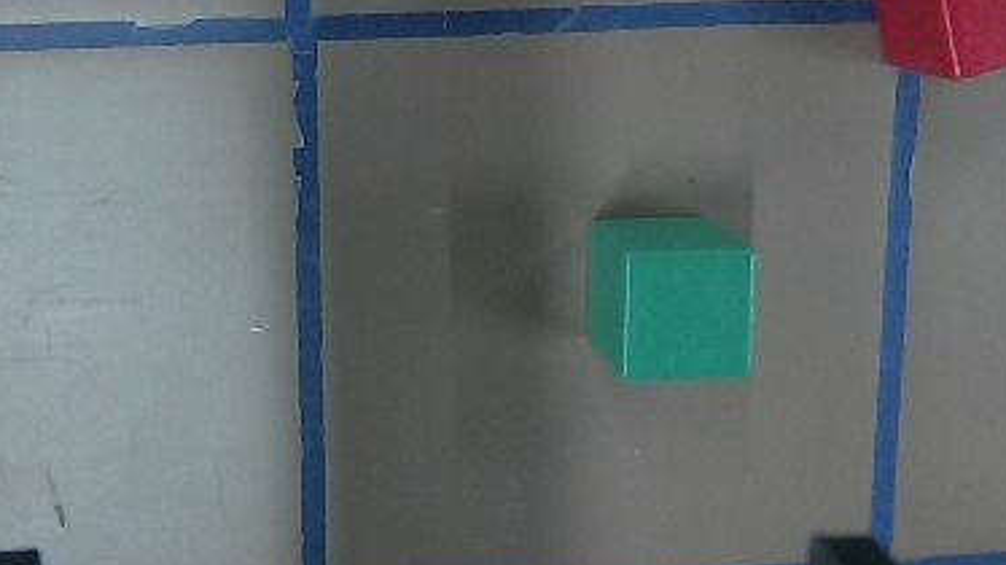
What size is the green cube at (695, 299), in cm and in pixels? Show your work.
Real span ≈ 6.1 cm
Endpoints: (590, 299), (754, 299)
Span in the image = 754 − 590 = 164 px
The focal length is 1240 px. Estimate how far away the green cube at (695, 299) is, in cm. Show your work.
Depth = focal length × real span / span in the image = 1240 × 6.1 / 164 = 46.1 cm
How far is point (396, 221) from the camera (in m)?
0.49
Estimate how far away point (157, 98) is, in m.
0.48
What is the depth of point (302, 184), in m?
0.49
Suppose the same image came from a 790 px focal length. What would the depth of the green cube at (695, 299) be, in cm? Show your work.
Depth = focal length × real span / span in the image = 790 × 6.1 / 164 = 29.4 cm
